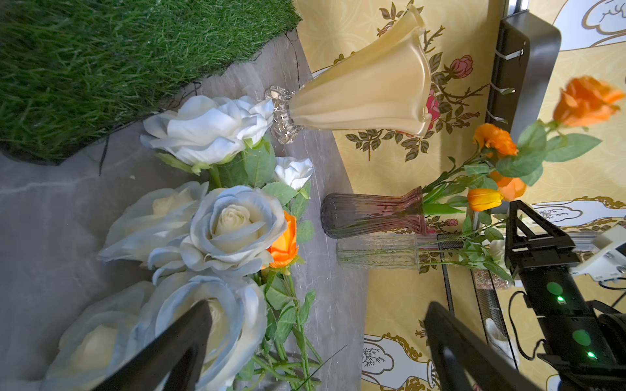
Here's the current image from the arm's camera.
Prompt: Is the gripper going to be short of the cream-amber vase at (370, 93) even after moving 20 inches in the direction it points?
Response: No

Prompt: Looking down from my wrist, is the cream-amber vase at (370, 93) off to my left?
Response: No

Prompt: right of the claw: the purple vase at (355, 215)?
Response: Yes

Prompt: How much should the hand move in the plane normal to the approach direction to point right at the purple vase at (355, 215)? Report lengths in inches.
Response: right 3.6; down 7.0

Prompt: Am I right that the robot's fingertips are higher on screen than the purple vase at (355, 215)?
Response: No

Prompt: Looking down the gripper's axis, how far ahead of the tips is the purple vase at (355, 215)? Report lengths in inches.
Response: 13.6

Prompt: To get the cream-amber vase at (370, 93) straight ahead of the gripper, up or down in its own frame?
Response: up

